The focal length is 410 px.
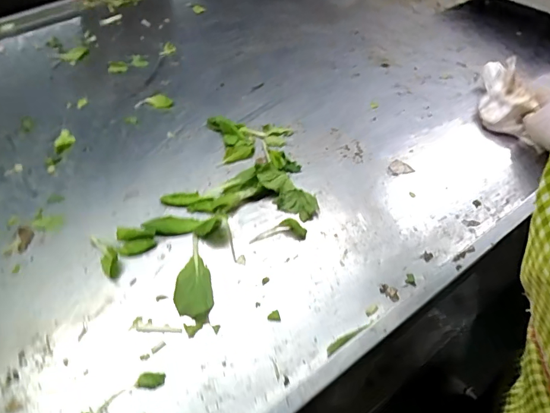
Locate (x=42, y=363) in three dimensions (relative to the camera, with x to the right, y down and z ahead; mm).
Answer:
(-248, 167, 423)

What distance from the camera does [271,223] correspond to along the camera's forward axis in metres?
0.54

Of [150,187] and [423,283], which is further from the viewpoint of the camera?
[150,187]

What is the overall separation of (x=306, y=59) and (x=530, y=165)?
1.466ft

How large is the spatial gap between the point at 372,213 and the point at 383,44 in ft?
1.48

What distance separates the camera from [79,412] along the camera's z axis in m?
0.38

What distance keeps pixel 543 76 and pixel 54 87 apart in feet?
2.90

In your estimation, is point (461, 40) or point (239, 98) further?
point (461, 40)

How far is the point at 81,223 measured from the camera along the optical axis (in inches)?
21.97

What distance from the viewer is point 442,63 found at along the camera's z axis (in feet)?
2.65

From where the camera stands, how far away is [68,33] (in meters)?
0.94

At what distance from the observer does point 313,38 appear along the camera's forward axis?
2.912ft

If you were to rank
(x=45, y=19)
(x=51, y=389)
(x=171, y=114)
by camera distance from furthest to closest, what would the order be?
(x=45, y=19)
(x=171, y=114)
(x=51, y=389)

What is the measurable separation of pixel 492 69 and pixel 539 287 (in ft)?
1.91

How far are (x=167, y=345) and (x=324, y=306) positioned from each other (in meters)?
0.18

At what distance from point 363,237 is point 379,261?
0.132 feet

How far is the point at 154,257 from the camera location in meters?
0.52

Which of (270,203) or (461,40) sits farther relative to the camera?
(461,40)

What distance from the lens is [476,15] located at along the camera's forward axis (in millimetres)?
918

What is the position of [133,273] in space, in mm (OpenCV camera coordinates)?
(-175, 83, 498)

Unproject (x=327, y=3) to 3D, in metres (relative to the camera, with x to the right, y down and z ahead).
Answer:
(0.126, -0.487, 1.010)

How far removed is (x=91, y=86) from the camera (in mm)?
780

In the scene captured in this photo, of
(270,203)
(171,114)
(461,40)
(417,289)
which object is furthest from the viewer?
(461,40)
